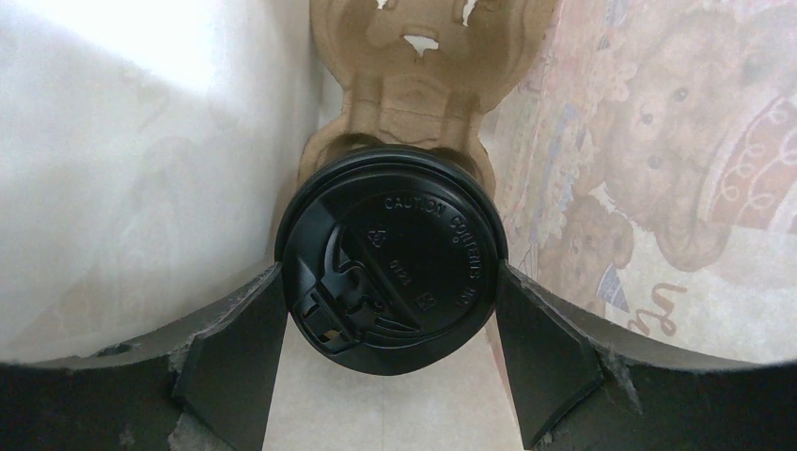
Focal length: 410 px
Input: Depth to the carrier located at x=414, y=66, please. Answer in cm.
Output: roughly 15.7 cm
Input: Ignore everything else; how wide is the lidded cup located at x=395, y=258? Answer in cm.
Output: roughly 7.4 cm
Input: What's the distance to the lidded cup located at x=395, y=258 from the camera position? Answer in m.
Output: roughly 0.140 m
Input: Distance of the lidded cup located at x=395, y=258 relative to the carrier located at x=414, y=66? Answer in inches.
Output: roughly 3.0 in
